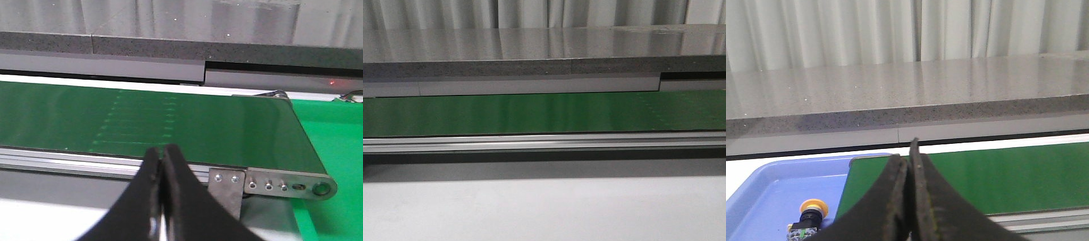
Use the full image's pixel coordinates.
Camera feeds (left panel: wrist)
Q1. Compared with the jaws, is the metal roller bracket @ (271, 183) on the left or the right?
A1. right

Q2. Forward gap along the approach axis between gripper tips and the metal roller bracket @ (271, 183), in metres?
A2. ~0.144 metres

